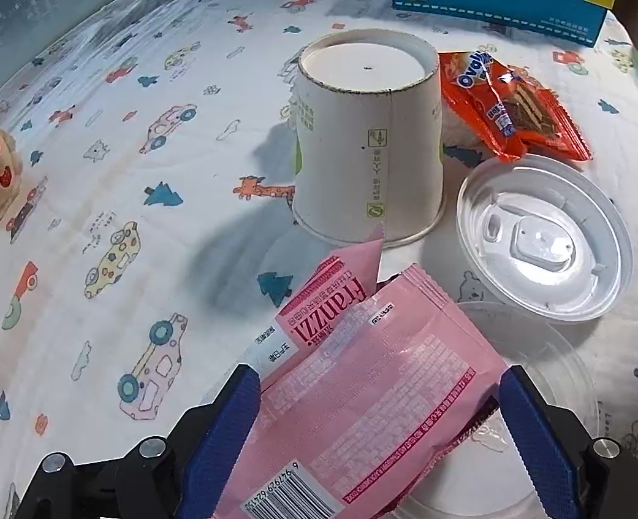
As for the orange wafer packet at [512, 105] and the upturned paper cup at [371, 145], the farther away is the orange wafer packet.
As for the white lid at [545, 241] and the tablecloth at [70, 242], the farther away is the tablecloth.
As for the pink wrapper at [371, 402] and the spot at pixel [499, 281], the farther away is the spot at pixel [499, 281].
